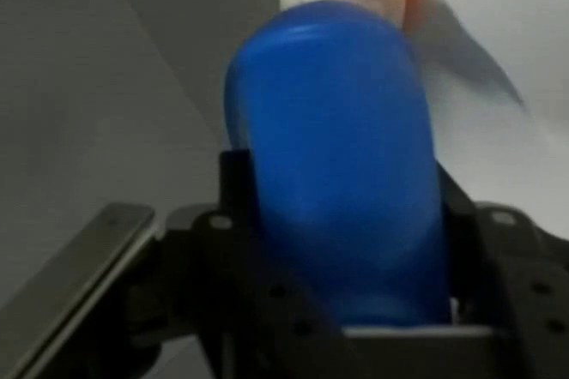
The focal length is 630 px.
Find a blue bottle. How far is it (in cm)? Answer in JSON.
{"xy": [327, 85], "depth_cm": 13.8}
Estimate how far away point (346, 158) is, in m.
0.133
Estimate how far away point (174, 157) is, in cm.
38.6
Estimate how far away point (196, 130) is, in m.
0.388
